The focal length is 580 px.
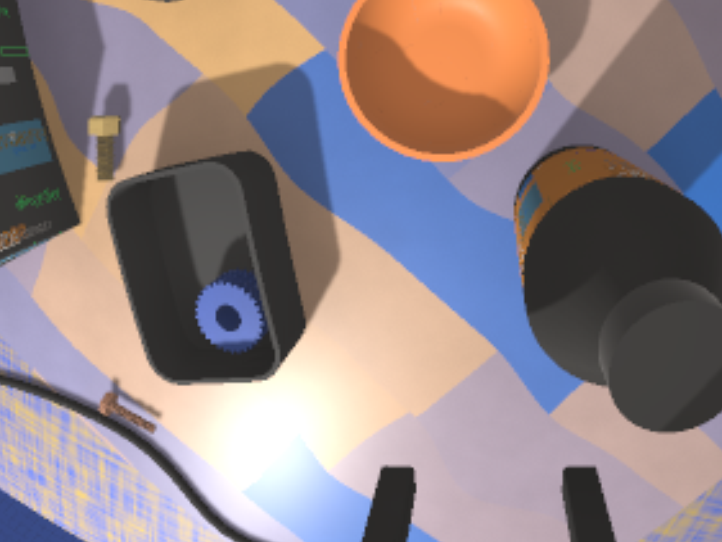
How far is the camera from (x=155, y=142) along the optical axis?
274 millimetres

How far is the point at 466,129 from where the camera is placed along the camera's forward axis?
22.9cm

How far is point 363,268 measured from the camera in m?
0.269

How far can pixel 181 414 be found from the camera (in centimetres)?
32.3

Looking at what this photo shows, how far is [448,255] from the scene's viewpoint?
0.846 feet

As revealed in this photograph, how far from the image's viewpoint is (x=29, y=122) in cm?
27.2

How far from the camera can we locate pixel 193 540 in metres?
0.359

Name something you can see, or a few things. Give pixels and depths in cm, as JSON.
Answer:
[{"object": "bottle", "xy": [612, 255], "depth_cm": 12.2}, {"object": "tray", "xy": [199, 247], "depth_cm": 28.2}, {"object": "bolt", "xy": [104, 145], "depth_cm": 26.9}, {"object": "gear", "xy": [227, 319], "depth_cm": 27.8}, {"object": "bowl", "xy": [443, 57], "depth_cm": 22.8}]
